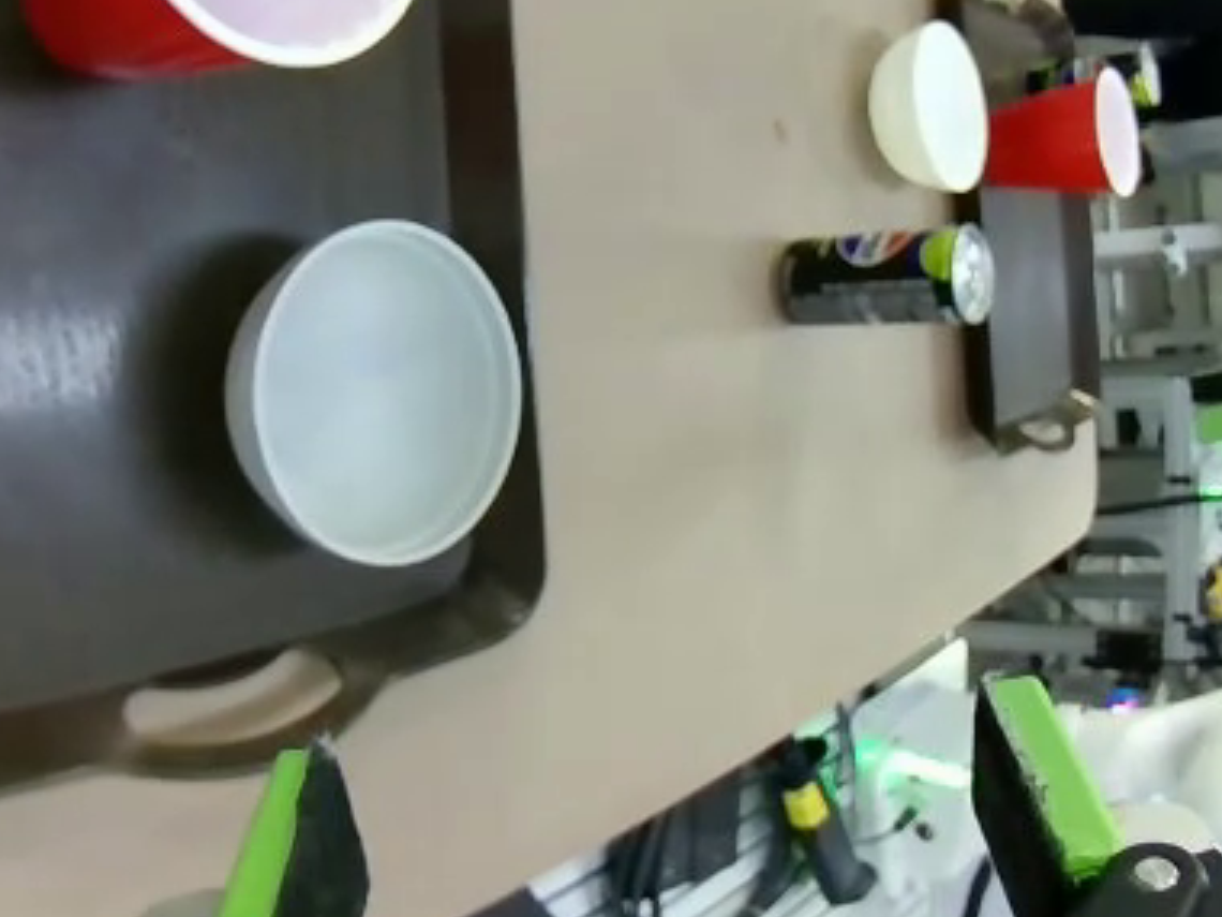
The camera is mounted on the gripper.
1. Where would you grab the dark can located at 863,278, its left or right side, to pull it in toward the middle of the image?
Left
2. Is a right pan the correct fix for the red cup located at 1066,139 being off-centre?
Yes
